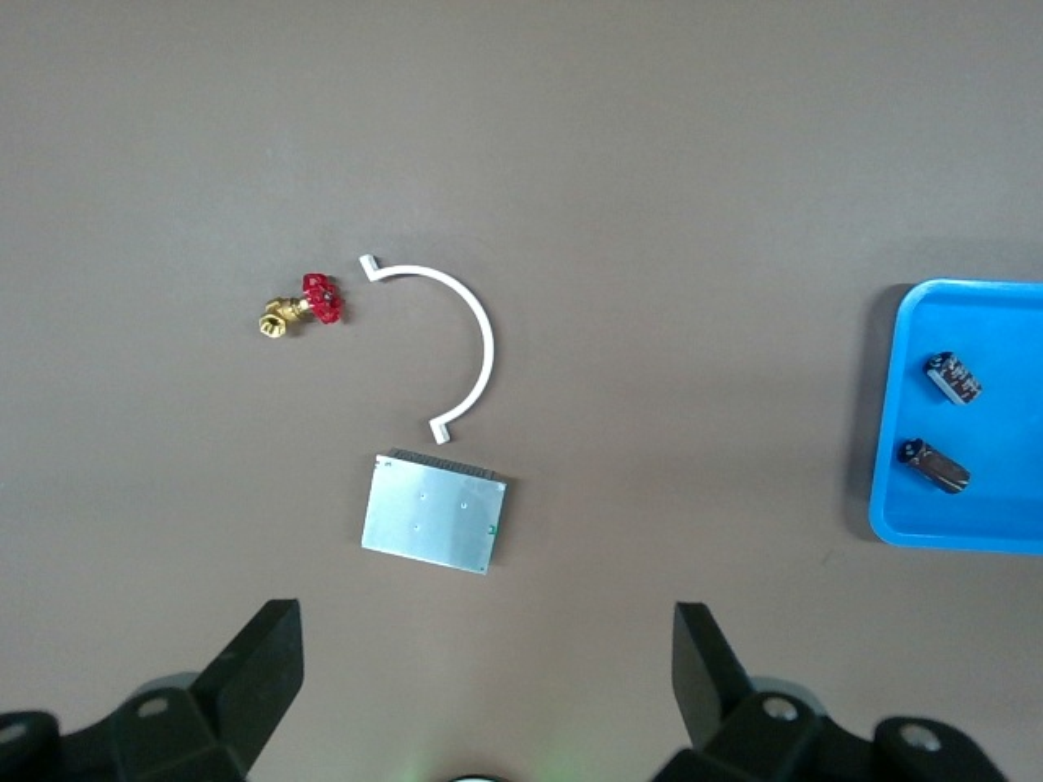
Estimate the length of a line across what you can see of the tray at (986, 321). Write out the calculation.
Actual size: about 26.2 cm
Edge pixels: (954, 548), (966, 280)
Size in pixels = sqrt((966 - 954)^2 + (548 - 280)^2) = 268 px
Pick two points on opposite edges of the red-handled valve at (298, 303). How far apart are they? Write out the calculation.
Actual size: about 7.4 cm
Edge pixels: (265, 313), (339, 293)
Size in pixels = sqrt((339 - 265)^2 + (313 - 293)^2) = 77 px
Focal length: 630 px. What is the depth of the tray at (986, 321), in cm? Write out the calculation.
Depth = focal length * actual size / size in pixels = 630 * 26.2 / 268 = 61.6 cm
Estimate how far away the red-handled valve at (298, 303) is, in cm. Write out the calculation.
Depth = focal length * actual size / size in pixels = 630 * 7.4 / 77 = 60.5 cm
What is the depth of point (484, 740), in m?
0.702
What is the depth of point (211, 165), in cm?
61.7
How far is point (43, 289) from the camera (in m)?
0.639
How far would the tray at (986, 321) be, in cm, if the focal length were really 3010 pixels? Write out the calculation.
Depth = focal length * actual size / size in pixels = 3010 * 26.2 / 268 = 294.3 cm
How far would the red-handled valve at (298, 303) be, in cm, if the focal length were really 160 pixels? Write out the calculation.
Depth = focal length * actual size / size in pixels = 160 * 7.4 / 77 = 15.4 cm
